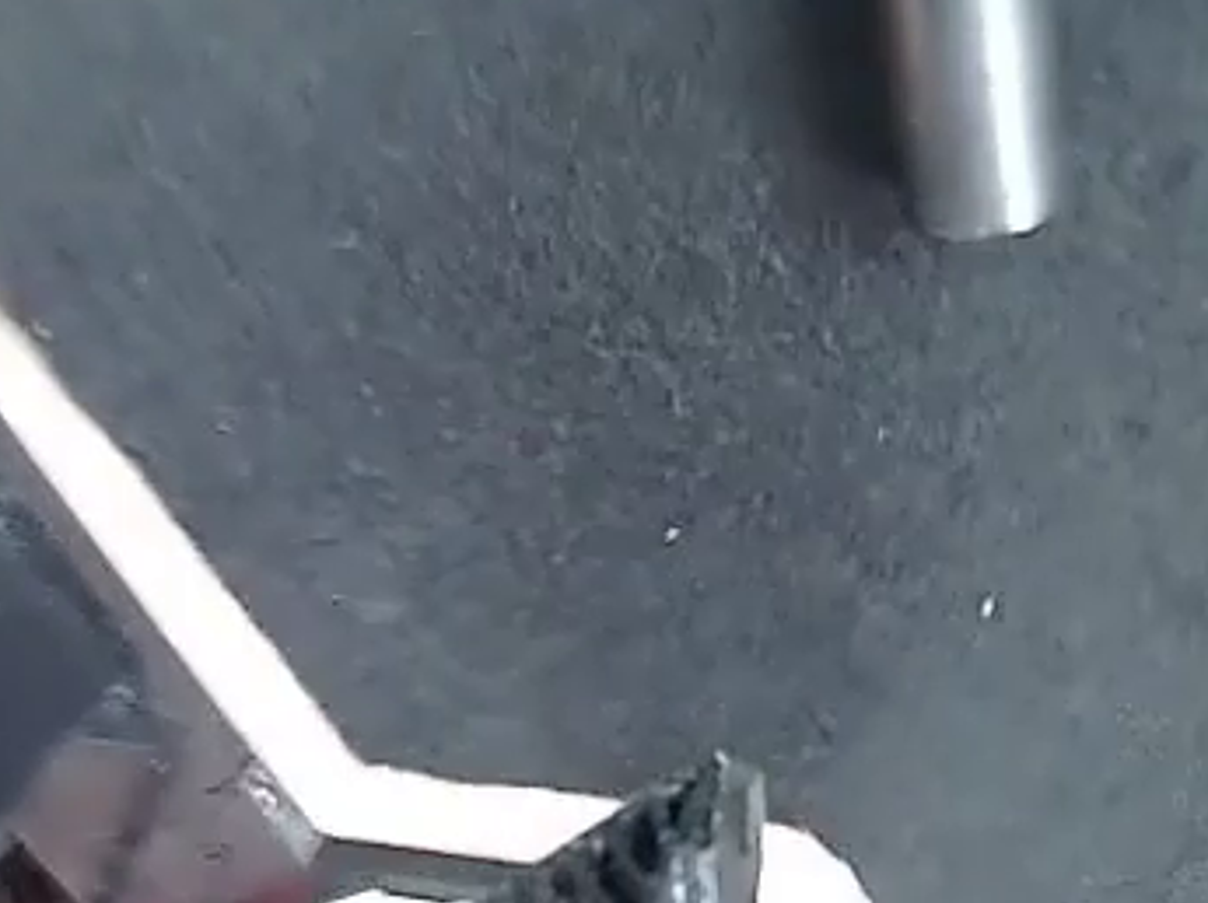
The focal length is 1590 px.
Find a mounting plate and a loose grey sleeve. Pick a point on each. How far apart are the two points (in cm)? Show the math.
Mounting plate: at (103, 575), depth ~ 20.8 cm
Loose grey sleeve: at (968, 47), depth ~ 16.7 cm
Gap in the image plane ~ 12.2 cm
Depth gap = 20.8 - 16.7 = 4.1 cm
Distance = sqrt(gap in the image plane**2 + depth gap**2) = sqrt(12.2**2 + 4.1**2) = 12.9 cm
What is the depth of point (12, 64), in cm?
17.9
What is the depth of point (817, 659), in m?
0.208
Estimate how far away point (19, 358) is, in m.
0.195
